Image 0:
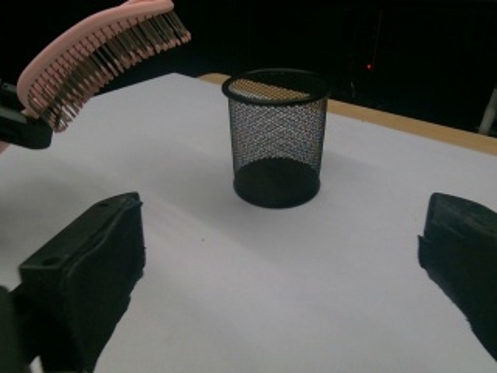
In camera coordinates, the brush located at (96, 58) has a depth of 20.8 cm.
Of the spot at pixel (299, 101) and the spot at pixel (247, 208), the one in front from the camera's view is the spot at pixel (299, 101).
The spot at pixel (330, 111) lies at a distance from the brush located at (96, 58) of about 38.3 cm.
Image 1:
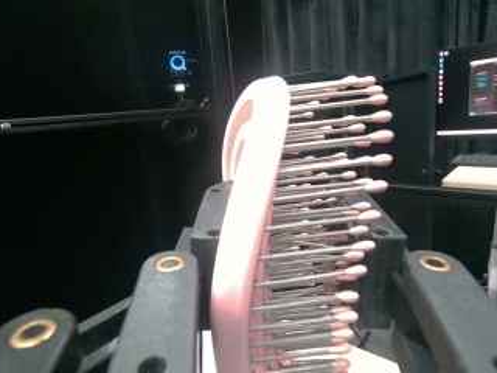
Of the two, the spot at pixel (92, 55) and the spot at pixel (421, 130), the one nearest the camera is the spot at pixel (92, 55).
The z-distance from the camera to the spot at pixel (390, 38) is 182.8 cm.
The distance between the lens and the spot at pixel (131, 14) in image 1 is 122.5 cm.
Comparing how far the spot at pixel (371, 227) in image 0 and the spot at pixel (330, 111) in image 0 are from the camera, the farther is the spot at pixel (330, 111) in image 0.
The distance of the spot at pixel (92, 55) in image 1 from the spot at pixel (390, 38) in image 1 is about 151.9 cm.
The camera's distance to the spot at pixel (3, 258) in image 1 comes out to 102.3 cm.
